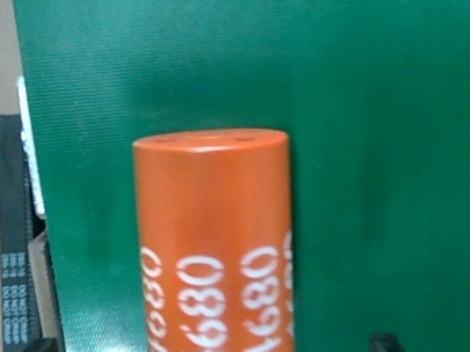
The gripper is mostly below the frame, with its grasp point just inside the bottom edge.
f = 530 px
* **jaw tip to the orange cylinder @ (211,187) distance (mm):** 57
